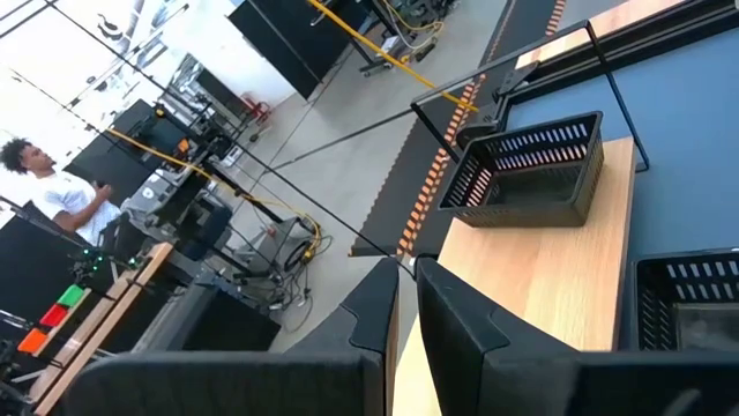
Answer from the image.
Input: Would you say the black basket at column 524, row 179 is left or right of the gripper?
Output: Right.
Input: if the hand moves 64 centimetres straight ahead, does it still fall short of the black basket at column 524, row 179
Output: No.
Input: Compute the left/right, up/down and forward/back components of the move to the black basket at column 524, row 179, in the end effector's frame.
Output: 16.6 centimetres to the right, 5.8 centimetres down and 32.6 centimetres forward.
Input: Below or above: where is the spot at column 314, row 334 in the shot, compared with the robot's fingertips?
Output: Below.
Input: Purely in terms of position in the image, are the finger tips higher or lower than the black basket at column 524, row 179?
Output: Lower.
